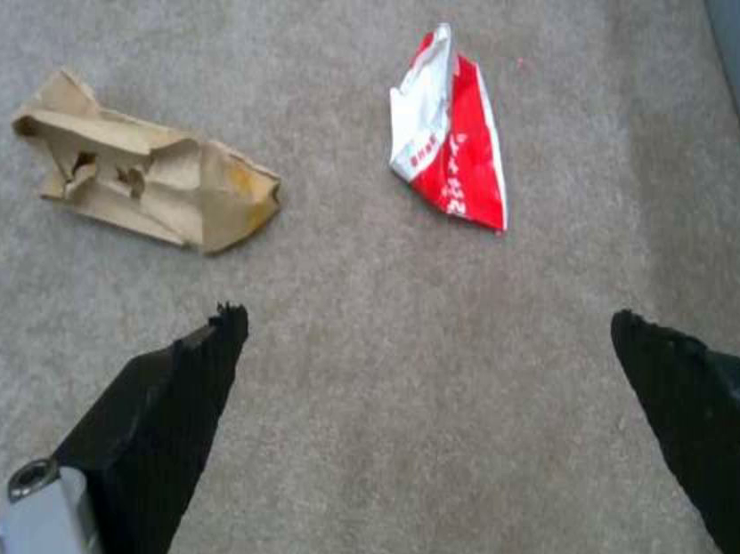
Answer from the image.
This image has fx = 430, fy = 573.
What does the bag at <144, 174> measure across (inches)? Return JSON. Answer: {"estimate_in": 3.1}
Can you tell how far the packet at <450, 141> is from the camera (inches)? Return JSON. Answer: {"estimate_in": 14.2}
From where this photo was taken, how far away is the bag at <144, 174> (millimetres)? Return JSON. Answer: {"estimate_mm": 312}
